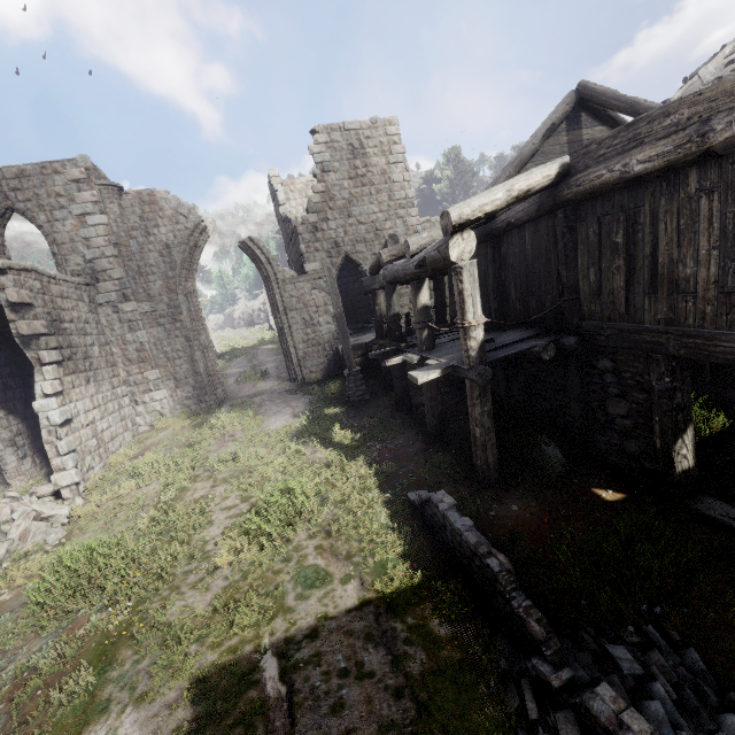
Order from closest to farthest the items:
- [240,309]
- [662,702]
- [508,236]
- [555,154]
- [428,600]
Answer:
[662,702] < [428,600] < [508,236] < [555,154] < [240,309]

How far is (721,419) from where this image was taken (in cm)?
666

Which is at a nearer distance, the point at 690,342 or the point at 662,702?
the point at 662,702

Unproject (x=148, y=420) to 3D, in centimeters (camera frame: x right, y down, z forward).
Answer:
(-904, 221, 1519)

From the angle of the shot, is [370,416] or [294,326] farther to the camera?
[294,326]

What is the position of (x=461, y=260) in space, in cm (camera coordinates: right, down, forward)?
(161, -184, 631)

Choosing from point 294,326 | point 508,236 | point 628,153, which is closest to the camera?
point 628,153

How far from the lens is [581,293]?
659cm

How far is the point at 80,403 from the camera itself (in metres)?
11.4

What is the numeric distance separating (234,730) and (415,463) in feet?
17.6

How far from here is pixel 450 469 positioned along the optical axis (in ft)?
25.1

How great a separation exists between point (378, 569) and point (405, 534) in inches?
33.6

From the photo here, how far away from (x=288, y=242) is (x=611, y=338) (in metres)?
17.4

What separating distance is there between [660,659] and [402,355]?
22.0 ft

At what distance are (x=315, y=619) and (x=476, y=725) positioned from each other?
2.22m

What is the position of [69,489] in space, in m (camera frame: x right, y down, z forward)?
(-8.15, 3.35, 10.05)

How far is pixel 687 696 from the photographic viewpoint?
126 inches

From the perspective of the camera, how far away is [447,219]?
19.9ft

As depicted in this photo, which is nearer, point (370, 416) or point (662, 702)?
point (662, 702)

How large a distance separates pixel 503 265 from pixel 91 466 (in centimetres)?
1294

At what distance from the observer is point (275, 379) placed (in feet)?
60.2

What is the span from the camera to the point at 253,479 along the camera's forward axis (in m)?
8.84

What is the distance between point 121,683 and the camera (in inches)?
181
